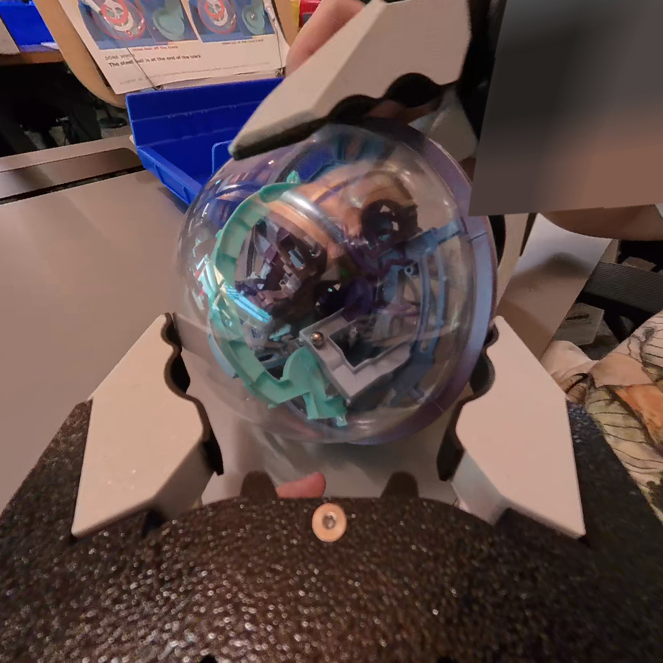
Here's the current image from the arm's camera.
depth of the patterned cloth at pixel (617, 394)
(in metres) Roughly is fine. 0.19 meters
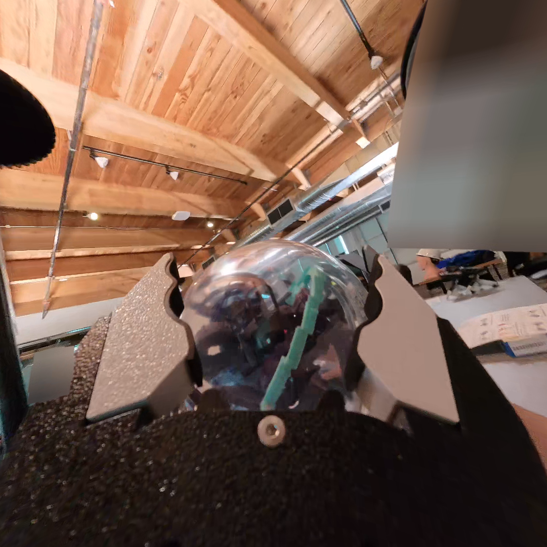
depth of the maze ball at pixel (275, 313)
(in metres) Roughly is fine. 0.15 meters
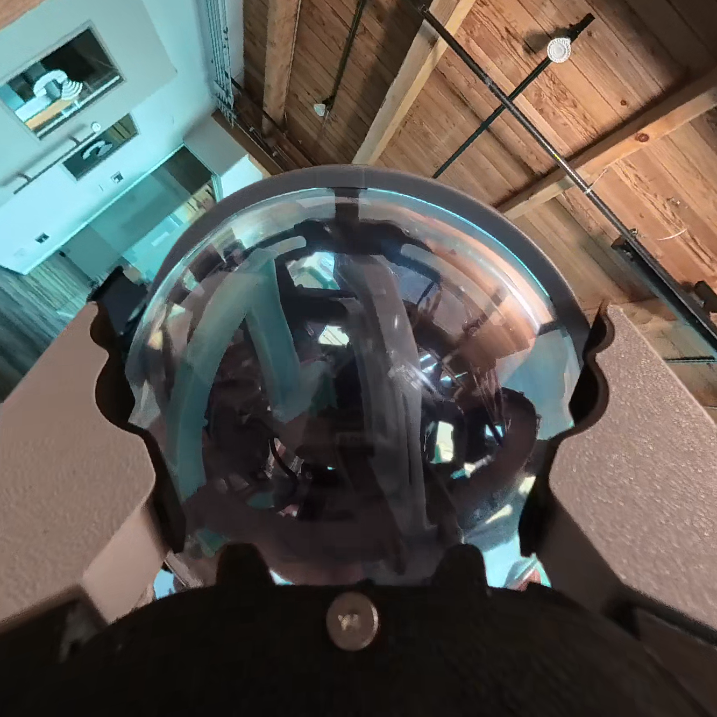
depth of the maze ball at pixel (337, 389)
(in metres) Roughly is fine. 0.12 meters
